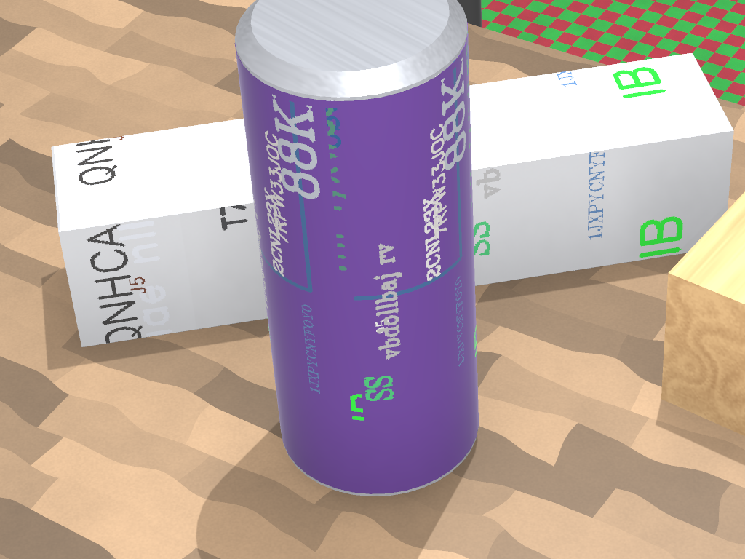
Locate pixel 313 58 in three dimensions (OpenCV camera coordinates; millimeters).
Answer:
(-13, -49, 437)

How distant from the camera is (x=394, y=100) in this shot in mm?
434

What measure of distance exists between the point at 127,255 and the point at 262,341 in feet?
0.154

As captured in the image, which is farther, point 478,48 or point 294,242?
point 478,48

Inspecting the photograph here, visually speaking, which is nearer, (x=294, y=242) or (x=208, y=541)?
(x=294, y=242)

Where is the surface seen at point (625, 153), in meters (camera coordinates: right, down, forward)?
(0.071, -0.035, 0.557)

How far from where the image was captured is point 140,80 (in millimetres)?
670

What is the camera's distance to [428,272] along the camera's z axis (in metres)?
0.470

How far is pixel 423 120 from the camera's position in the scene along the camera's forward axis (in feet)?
1.450

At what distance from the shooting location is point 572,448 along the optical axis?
528 mm

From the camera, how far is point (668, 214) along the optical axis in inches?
22.62

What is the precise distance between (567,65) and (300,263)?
22.2 cm

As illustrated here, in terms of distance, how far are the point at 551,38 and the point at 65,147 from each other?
1.689m

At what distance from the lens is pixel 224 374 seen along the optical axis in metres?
0.558

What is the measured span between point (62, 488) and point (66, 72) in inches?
7.72

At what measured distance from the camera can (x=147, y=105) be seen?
25.94 inches

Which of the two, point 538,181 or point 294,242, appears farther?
point 538,181
